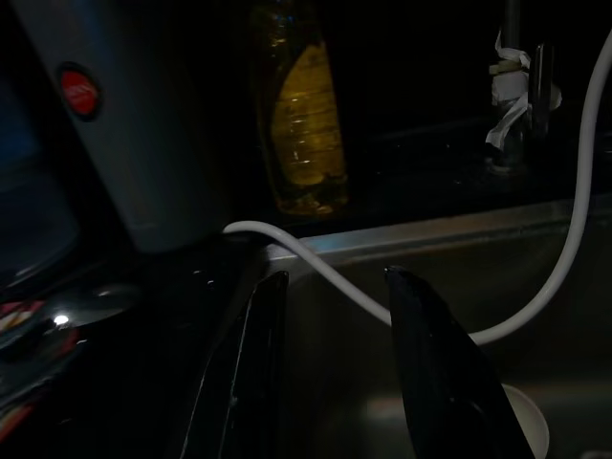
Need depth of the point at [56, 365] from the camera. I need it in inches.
About 8.3 inches.
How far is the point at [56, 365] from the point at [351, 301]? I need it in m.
They're about 0.232 metres apart.
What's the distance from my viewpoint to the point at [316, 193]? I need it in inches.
15.8 inches.
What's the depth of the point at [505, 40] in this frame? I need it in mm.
That's 346 millimetres.
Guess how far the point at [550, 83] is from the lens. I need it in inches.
That's 12.3 inches.
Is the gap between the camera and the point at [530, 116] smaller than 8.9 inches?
no
